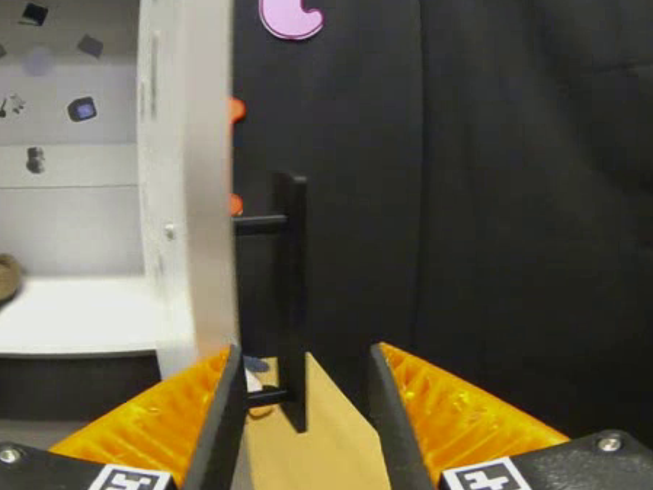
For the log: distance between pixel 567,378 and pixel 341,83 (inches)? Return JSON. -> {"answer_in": 32.5}
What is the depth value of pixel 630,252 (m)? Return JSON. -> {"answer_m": 0.698}
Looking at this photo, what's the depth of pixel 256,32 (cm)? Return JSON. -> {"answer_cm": 82.7}
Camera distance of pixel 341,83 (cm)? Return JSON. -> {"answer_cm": 91.2}
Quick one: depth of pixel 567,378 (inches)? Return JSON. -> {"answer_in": 32.5}
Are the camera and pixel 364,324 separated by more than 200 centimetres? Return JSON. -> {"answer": false}
